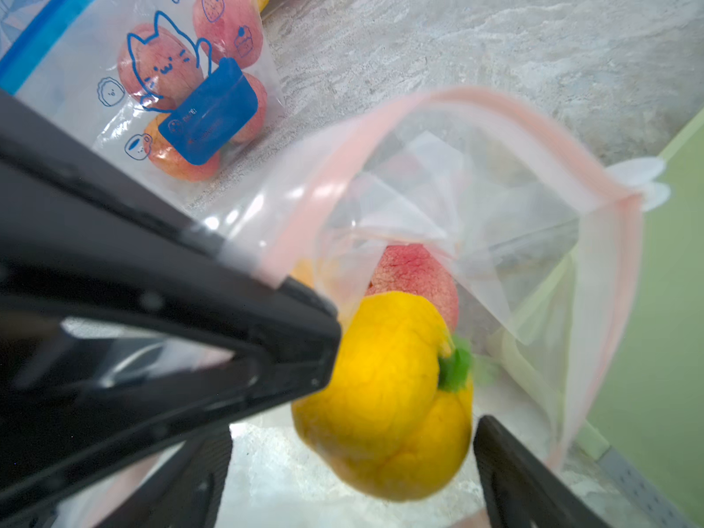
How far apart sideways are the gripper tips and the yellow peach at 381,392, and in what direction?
6 mm to the right
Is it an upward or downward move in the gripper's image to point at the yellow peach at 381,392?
up
